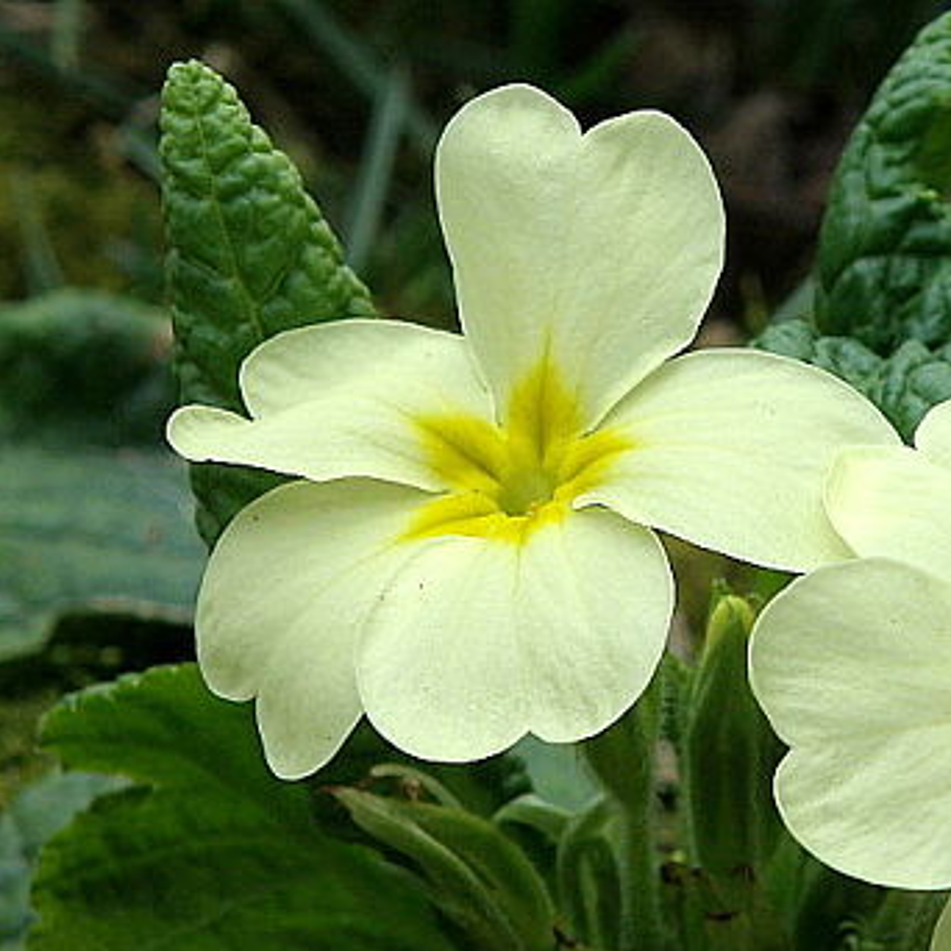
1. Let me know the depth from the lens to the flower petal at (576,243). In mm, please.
About 141 mm
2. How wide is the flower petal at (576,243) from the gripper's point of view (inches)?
About 0.5 in
